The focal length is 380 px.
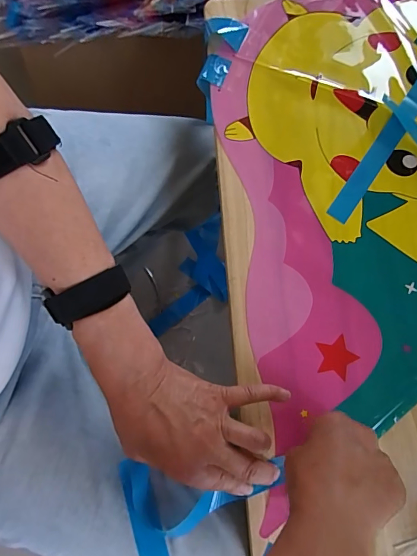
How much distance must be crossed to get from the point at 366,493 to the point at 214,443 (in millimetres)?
119

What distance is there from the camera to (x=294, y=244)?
406 mm

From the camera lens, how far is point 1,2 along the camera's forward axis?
581 mm

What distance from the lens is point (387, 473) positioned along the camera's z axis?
0.902 feet

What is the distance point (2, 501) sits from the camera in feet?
1.129

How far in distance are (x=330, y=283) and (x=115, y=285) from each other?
0.227 meters

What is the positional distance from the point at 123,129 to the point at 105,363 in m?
0.313

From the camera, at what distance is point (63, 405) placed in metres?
0.377

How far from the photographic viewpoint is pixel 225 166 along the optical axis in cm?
42.8

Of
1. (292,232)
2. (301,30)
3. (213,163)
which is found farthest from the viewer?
(213,163)

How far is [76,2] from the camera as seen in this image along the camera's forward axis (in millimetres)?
567

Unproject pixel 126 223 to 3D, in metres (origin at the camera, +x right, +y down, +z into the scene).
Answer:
(-0.101, -0.069, 0.480)

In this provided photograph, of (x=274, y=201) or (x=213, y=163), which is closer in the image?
(x=274, y=201)

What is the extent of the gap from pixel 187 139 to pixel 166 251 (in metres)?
0.427

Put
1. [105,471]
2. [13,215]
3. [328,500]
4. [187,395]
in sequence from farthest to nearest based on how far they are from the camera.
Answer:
1. [105,471]
2. [187,395]
3. [13,215]
4. [328,500]

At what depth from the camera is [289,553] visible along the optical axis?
0.217 meters

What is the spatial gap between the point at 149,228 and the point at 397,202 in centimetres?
31.1

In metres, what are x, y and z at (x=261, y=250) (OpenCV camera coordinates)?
(0.060, -0.031, 0.408)

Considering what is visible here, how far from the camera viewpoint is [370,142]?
1.366ft

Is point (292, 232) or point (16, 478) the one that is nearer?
point (16, 478)

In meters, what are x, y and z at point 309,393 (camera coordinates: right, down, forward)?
(0.103, 0.116, 0.371)

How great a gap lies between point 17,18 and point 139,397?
609 mm

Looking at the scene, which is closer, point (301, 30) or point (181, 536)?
point (181, 536)
